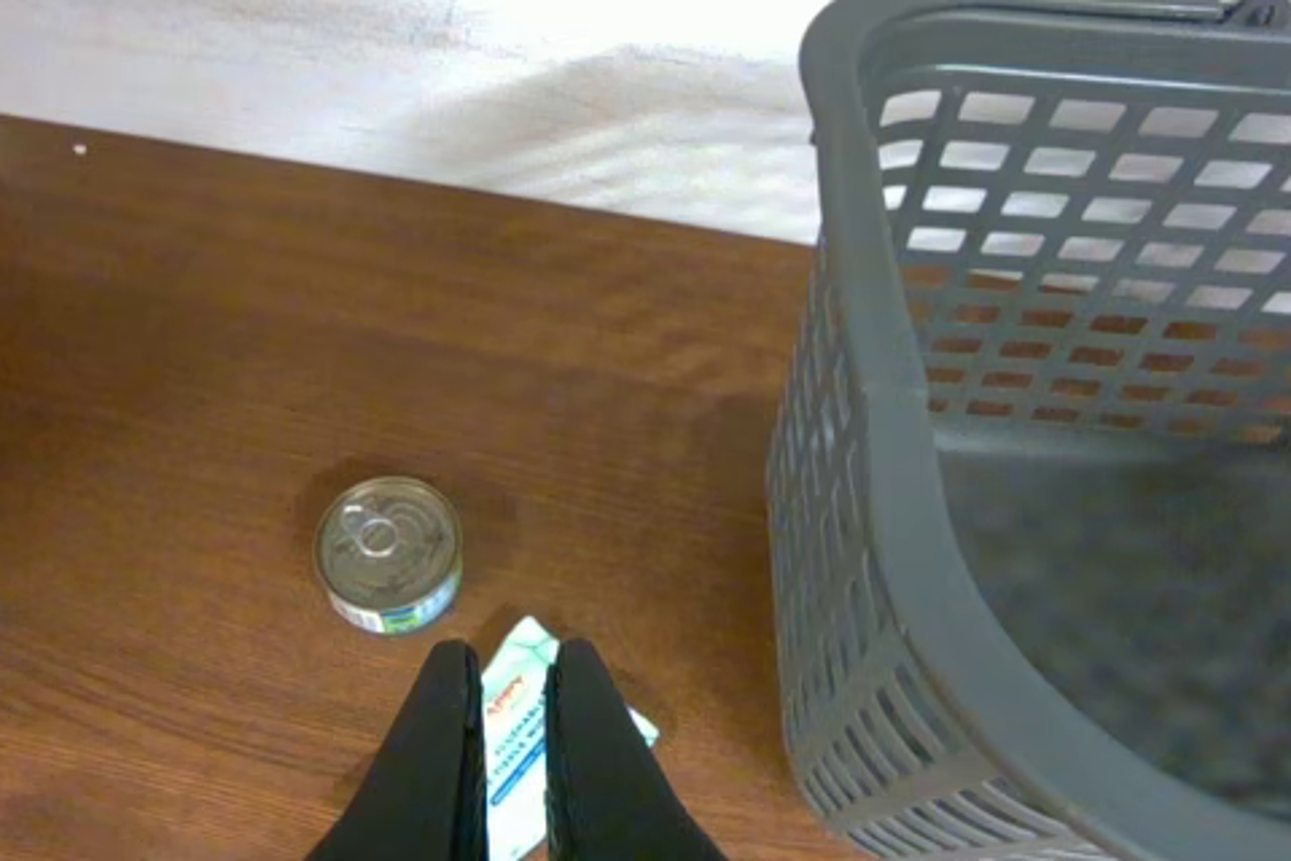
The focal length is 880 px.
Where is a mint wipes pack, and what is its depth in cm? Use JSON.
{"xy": [515, 674], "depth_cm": 42.0}
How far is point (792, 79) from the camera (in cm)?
53.8
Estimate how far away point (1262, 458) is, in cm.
48.8
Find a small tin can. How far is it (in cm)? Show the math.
Location: (391, 542)
Endpoints: (388, 477), (388, 633)
Span in the image = 633 - 477 = 156 px
Real span ≈ 8.0 cm
Depth = focal length × real span / span in the image = 880 × 8.0 / 156 = 45.1 cm
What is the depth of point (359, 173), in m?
0.67
